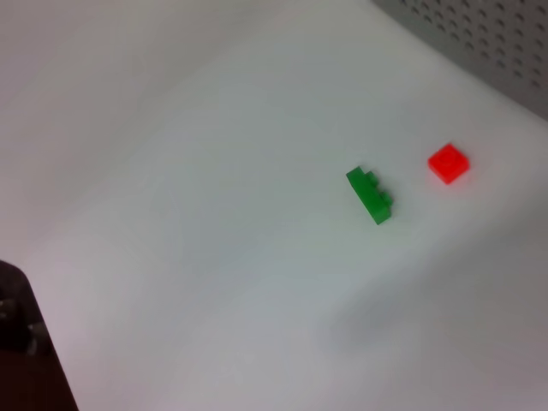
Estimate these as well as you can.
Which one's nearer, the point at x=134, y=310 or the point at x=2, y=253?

point at x=134, y=310

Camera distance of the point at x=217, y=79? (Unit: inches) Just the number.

15.4

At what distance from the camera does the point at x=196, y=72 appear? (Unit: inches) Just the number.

15.8

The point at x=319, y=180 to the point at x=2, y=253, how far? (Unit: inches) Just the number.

10.4

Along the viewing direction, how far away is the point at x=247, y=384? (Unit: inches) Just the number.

11.6

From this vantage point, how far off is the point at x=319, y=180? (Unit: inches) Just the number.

12.8

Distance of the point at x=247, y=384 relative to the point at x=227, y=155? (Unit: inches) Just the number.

6.0

